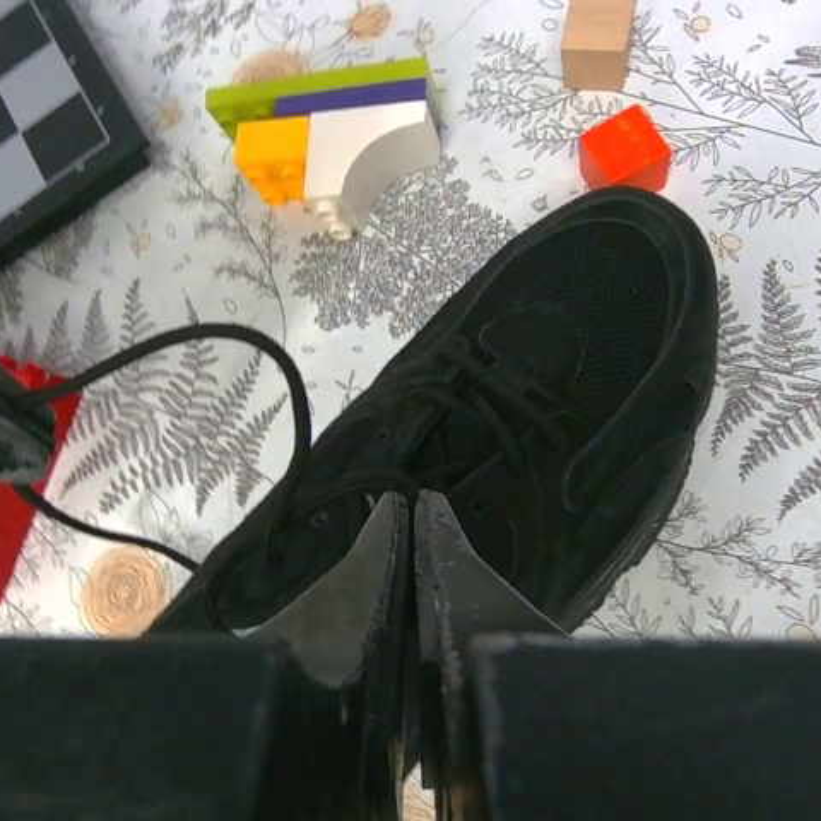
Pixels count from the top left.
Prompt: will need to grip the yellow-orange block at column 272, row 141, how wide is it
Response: Approx. 3.0 centimetres.

